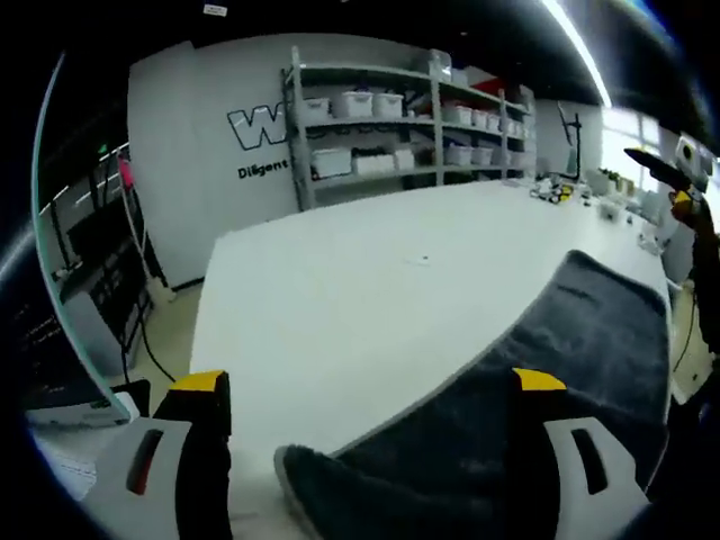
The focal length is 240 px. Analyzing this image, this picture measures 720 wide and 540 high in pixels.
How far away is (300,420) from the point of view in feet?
0.69

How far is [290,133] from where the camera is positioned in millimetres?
2231

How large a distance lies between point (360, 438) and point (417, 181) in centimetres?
327.8

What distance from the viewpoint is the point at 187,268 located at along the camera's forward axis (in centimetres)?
217.3

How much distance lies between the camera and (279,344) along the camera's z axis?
1.022 feet

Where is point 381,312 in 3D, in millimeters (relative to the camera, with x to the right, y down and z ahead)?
(26, 65, 358)

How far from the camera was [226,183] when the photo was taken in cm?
209.6

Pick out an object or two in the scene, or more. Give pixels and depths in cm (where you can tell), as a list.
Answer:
- white table (338, 326): 33.6 cm
- dark grey towel (563, 371)

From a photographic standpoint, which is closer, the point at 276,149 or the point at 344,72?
the point at 344,72

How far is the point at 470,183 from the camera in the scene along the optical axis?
124.3 cm

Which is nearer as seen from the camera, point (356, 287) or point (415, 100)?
point (356, 287)

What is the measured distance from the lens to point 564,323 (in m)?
0.27

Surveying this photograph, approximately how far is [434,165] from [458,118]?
76.2 cm

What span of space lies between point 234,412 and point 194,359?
135mm

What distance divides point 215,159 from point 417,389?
8.691ft

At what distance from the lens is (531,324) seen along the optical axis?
0.28 metres

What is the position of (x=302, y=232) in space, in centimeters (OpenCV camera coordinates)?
(-19.4, -11.5, 71.8)

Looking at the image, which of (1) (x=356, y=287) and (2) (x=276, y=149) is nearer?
(1) (x=356, y=287)
